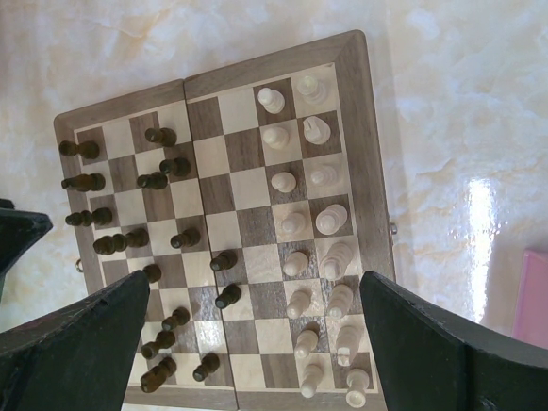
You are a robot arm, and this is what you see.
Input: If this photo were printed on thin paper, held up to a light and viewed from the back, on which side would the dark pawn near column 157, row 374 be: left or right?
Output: Right.
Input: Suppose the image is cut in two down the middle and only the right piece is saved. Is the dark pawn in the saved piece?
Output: No.
